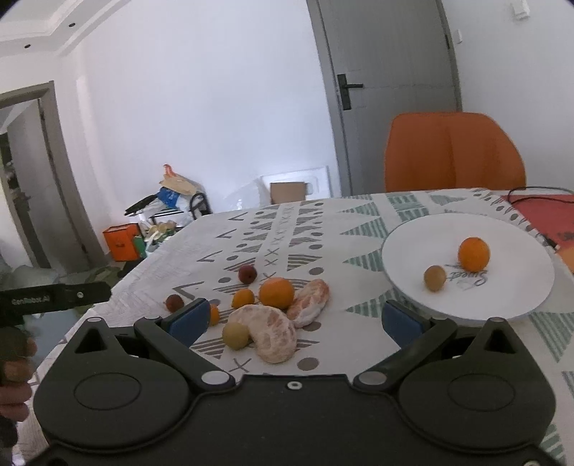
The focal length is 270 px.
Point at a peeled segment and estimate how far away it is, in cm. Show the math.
Pixel: (272, 332)
Opposite edges: (253, 342), (284, 314)
Apparent size = √((284 - 253)² + (342 - 314)²) = 42 px
Actual size ≈ 4.0 cm
Distance = focal length × actual size / apparent size = 270 × 4.0 / 42 = 25.7 cm
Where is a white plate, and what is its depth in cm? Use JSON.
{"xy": [517, 280], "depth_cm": 21.3}
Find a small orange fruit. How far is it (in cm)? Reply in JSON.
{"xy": [473, 251], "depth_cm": 25.2}
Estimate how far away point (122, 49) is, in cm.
146.5
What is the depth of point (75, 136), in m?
1.806
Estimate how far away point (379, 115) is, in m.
1.497
